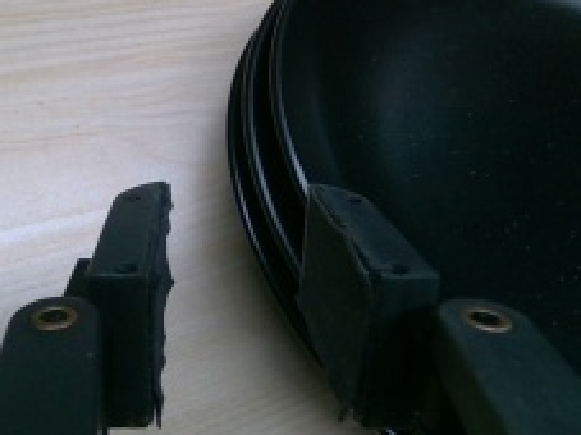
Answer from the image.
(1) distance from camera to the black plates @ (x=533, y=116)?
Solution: 0.218 meters
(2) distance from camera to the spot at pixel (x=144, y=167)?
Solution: 0.181 meters
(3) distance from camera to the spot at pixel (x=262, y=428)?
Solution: 0.155 meters
